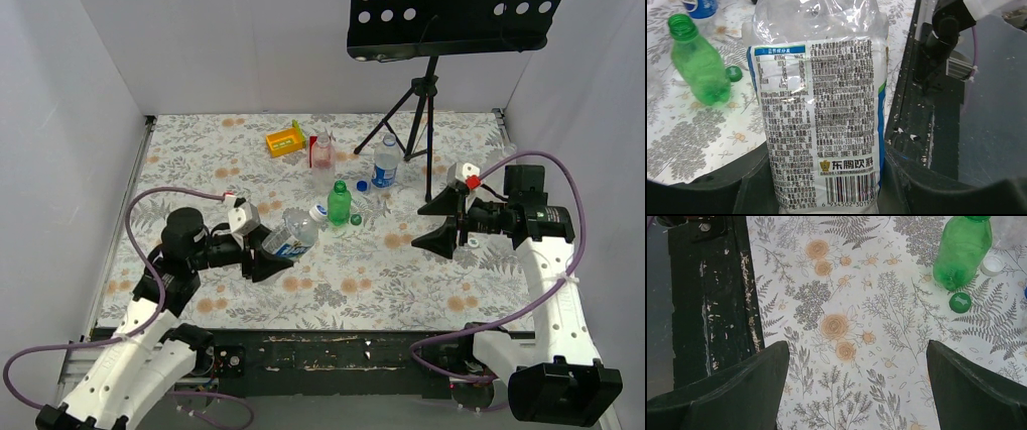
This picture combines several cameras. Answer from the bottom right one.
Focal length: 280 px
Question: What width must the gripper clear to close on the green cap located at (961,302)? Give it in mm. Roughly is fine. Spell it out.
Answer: thirty millimetres

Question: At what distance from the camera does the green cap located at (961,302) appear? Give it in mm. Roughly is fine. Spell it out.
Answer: four hundred six millimetres

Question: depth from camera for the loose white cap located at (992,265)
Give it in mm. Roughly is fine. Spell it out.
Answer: four hundred twenty-eight millimetres

